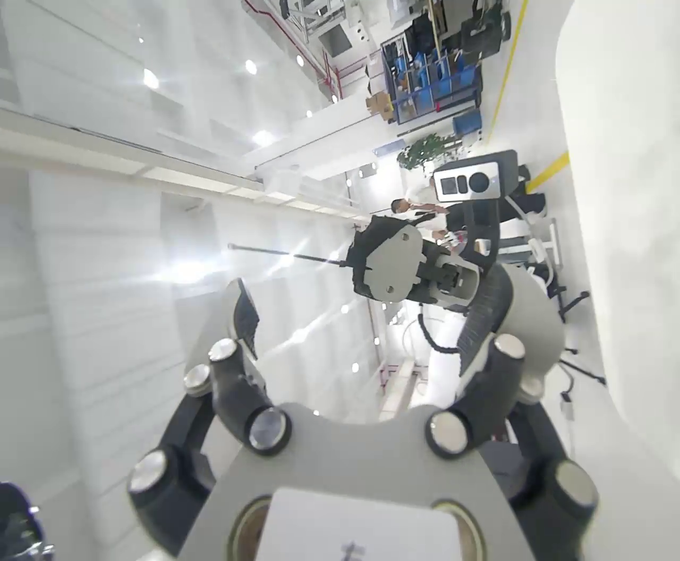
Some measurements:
Say which is nearer to the lens: pixel x=618, y=223 or pixel x=261, y=517.
Answer:
pixel x=261, y=517
pixel x=604, y=221 vs pixel x=326, y=238, which is further away
Answer:
pixel x=326, y=238
What is the distance between the camera and pixel x=183, y=214 in m? Digits only.
Answer:
4.22
Pixel x=156, y=257 is less than 2 m from camera, true?
Answer:
no
